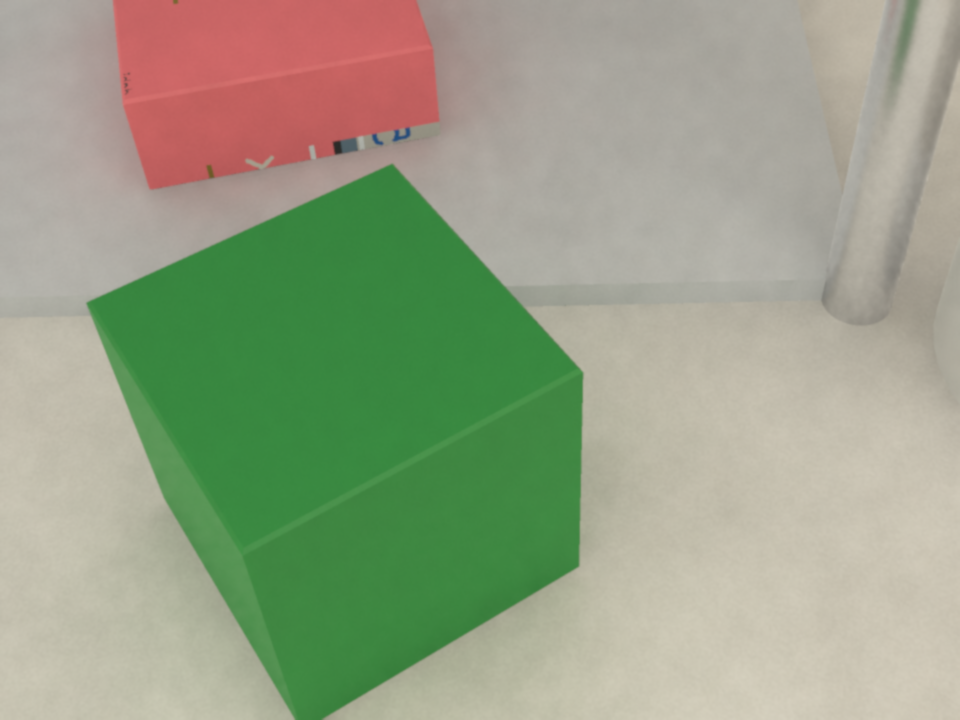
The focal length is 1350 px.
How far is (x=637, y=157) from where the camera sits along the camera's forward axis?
33.8 centimetres

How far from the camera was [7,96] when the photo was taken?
0.36m

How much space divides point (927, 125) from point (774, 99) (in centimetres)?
8.9

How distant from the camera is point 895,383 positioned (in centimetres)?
29.7

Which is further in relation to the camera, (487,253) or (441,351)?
(487,253)

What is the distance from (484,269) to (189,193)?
0.12m

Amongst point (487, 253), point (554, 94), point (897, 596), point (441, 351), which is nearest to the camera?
point (441, 351)

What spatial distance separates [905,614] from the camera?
0.26m

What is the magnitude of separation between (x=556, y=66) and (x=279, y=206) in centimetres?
8.6

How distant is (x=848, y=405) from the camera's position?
0.29m

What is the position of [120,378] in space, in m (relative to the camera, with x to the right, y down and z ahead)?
(-0.066, 0.003, 0.247)

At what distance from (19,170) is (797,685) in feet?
0.75

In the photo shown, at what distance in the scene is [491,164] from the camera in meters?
0.34

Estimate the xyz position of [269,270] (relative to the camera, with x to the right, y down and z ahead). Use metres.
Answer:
(-0.037, -0.016, 0.241)

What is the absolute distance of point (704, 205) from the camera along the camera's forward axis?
326 mm

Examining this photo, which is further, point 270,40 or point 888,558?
point 270,40

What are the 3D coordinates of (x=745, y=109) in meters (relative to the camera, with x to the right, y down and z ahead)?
(0.068, -0.064, 0.348)

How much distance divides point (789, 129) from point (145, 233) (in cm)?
16.2

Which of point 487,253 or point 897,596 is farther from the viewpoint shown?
point 487,253

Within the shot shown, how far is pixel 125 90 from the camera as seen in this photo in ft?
1.04

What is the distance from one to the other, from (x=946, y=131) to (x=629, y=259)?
0.324 feet

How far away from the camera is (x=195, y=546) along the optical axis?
0.27m

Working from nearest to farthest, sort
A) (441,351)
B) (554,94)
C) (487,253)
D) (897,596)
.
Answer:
(441,351) → (897,596) → (487,253) → (554,94)
